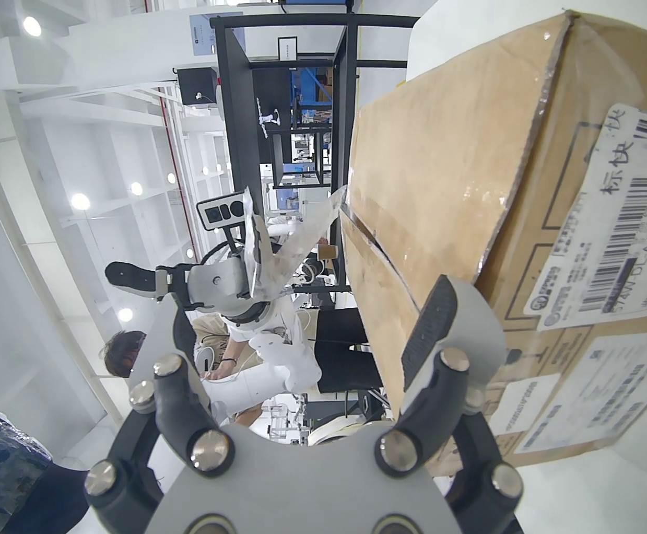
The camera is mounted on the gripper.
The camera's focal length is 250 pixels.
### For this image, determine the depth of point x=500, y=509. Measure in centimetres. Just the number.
5.7

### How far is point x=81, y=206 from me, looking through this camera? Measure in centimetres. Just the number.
352.6

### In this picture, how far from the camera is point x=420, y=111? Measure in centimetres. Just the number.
13.3

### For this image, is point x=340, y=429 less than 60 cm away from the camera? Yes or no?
no

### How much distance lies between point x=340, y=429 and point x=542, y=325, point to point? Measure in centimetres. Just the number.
149.7

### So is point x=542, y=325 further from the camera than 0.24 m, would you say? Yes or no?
no

